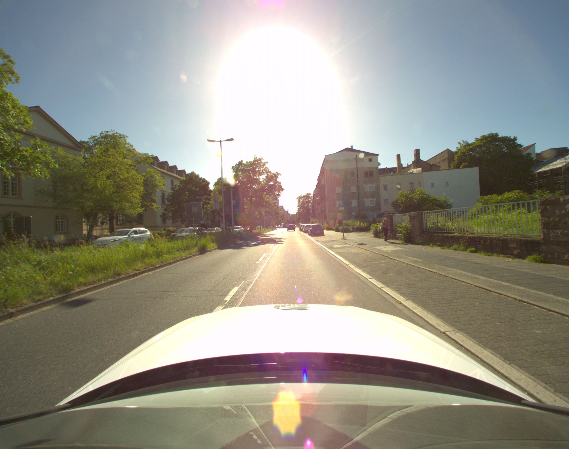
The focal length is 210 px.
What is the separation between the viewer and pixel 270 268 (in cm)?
740

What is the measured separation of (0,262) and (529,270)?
42.0 feet

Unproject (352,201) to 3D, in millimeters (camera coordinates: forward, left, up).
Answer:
(54415, -16395, 5486)

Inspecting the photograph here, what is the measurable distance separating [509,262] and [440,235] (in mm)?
4145

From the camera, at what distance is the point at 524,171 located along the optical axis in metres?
47.1

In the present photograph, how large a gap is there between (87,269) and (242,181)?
23.9m

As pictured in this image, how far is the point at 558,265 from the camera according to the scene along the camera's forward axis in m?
5.70

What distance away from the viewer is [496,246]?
297 inches

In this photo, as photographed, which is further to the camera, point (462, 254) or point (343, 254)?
point (343, 254)

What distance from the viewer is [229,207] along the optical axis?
24463 mm

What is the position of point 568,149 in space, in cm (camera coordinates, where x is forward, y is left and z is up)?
(6412, -8447, 2205)

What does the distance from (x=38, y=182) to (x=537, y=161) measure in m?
102

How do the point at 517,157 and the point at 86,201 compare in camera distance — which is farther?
the point at 517,157

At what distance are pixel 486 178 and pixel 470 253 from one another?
57.9 m

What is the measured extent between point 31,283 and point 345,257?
941 centimetres

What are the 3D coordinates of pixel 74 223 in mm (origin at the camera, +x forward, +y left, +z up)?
(27185, 27386, -63)

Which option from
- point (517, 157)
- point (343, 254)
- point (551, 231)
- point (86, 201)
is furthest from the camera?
point (517, 157)

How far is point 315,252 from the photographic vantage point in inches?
448

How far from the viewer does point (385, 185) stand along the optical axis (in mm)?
53977

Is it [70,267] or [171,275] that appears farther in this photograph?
[171,275]

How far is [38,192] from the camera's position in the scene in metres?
20.7

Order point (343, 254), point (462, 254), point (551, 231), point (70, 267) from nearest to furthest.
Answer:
1. point (70, 267)
2. point (551, 231)
3. point (462, 254)
4. point (343, 254)

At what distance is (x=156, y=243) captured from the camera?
10.5m
